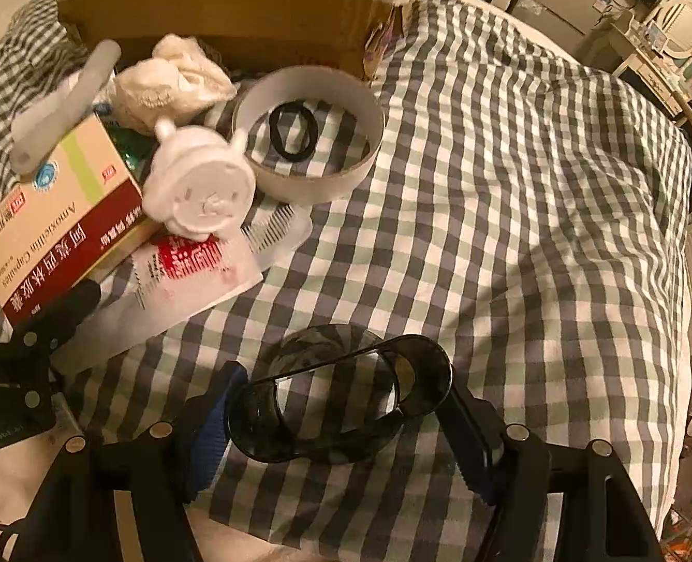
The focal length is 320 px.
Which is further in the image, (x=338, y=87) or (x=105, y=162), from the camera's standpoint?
(x=338, y=87)

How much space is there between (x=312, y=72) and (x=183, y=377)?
0.178m

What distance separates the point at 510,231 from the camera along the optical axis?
181mm

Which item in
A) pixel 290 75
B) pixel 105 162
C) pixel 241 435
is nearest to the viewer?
pixel 241 435

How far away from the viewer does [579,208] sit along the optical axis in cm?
18.6

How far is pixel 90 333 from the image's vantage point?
125 mm

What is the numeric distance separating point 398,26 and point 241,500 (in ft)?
0.871

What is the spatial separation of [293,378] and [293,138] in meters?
0.134

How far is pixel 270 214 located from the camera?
162 mm

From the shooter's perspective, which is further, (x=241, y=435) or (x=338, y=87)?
(x=338, y=87)

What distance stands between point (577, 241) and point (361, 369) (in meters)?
0.154

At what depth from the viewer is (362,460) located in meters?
0.129

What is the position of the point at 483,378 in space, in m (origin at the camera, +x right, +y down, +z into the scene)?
(0.061, 0.043, 0.129)

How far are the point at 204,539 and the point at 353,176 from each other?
0.199 meters

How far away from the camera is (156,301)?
136mm

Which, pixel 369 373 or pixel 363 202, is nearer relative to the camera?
pixel 369 373

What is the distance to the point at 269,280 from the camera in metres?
0.149

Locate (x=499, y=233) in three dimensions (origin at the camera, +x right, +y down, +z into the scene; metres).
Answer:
(0.094, -0.029, 0.178)

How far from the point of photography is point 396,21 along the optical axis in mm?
138

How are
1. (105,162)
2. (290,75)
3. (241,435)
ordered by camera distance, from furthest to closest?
1. (290,75)
2. (105,162)
3. (241,435)

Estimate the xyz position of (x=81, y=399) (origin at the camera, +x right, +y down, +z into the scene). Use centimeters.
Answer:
(-13.6, 6.1, 11.4)

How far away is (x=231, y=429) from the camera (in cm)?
8.8

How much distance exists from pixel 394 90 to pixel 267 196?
0.124 m
